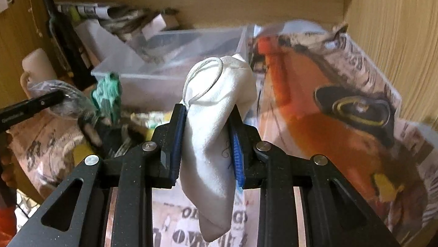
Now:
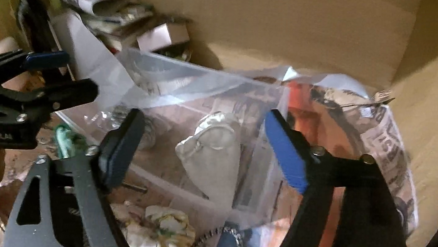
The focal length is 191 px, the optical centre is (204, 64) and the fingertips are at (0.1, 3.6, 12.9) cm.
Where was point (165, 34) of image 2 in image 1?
[161, 21]
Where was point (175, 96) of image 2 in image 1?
[175, 61]
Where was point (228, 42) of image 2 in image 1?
[206, 20]
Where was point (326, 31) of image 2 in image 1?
out of view
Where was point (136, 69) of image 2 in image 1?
[144, 52]
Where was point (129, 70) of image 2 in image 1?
[139, 53]
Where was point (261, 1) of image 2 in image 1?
out of view
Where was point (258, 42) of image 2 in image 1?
[227, 14]
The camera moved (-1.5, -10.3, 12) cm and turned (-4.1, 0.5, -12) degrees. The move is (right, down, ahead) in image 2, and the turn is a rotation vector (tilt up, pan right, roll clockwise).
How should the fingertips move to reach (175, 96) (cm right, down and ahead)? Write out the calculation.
Match in image 1: (175, 61)
Lens distortion: small
Without the rotation = (175, 61) rotated by (4.1, -0.5, 12) degrees = (176, 41)
Shift in y = 41 − 96 = -55 px
Pixels from centre = 41 − 64 = -23 px
Depth = (focal length × move down − pixels from centre × move ahead) / shift = (191 × (-10.3) − (-23) × 12) / (-55) = (-1967.3 − (-276)) / (-55) = -1691.3 / (-55) = 30.8 cm
Right of the camera ≈ -4.8 cm
Down from the camera ≈ 5.3 cm
From the fingertips = (right, down, depth) − fingertips = (-4.8, 5.3, 30.8) − (0.1, 3.6, 12.9) = (-4.9, 1.7, 17.9) cm
Is that point where the fingertips would close? no
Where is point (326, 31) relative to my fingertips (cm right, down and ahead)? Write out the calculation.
Match in image 1: out of view, so can't triangulate
Depth by eye ≈ 26.3 cm
Right of the camera ≈ 20.2 cm
Down from the camera ≈ -5.3 cm
From the fingertips = (right, down, depth) − fingertips = (20.2, -5.3, 26.3) − (0.1, 3.6, 12.9) = (20.1, -8.9, 13.4) cm
Is that point where the fingertips would close? no
